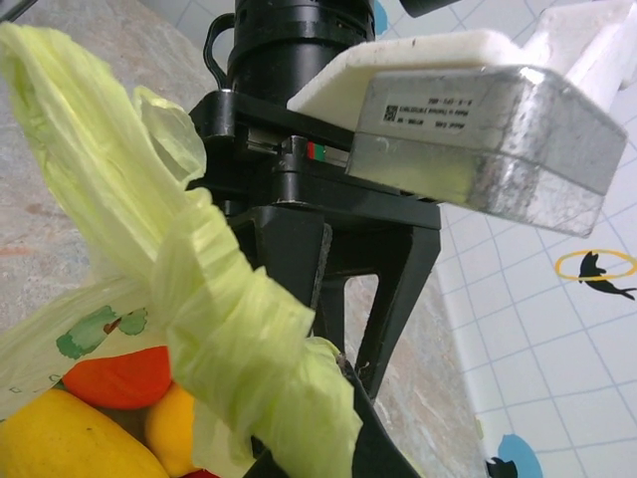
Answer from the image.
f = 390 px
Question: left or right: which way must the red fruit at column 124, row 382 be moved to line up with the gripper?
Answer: right

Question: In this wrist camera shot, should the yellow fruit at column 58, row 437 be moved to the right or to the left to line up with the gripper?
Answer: right

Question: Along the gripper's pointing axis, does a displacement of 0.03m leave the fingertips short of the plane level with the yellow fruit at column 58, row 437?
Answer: yes

